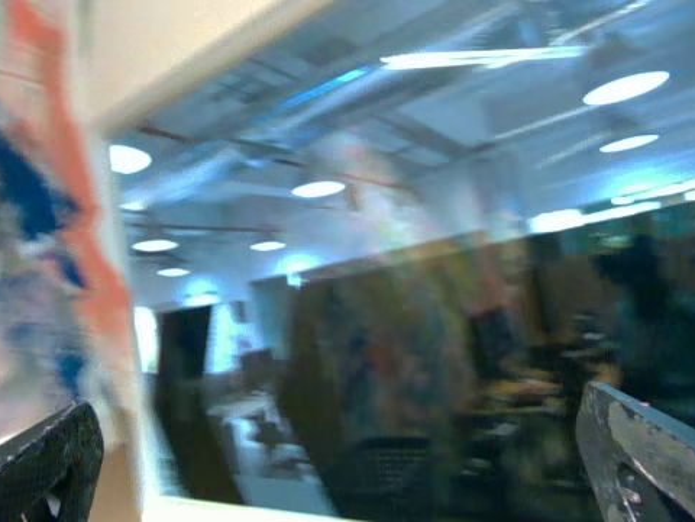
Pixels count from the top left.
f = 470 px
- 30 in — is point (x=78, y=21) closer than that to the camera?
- No
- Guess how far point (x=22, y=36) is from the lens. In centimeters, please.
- That's 107.4 cm.
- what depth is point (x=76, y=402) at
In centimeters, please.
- 102.2 cm from the camera.
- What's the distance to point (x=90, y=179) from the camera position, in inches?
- It's roughly 44.8 in from the lens.
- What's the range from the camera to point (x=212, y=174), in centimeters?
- 122.3 cm or so.
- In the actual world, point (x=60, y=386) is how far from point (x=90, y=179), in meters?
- roughly 0.498 m
